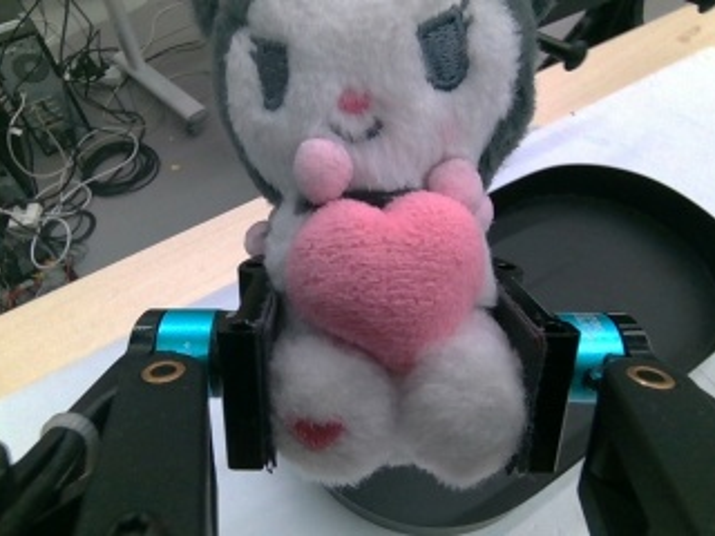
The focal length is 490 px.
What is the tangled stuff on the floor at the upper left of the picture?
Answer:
Cables
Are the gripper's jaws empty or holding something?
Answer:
Holding something
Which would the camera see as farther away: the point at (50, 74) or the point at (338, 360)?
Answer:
The point at (50, 74)
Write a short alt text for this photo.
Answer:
A robot gripper holds a grey and white plush toy with a pink heart above a table.
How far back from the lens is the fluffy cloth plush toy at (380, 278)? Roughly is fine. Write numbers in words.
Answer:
Sixty-nine millimetres
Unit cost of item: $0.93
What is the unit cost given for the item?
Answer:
The unit cost given is $0.93.
